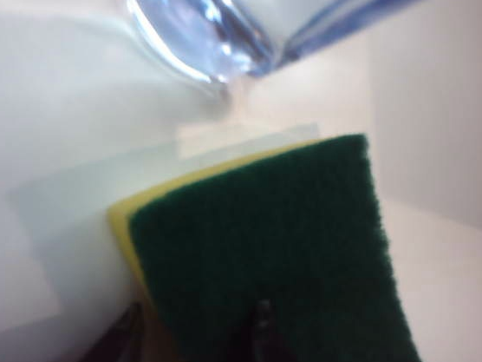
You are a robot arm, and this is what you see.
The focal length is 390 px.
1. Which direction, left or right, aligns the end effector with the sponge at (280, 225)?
right
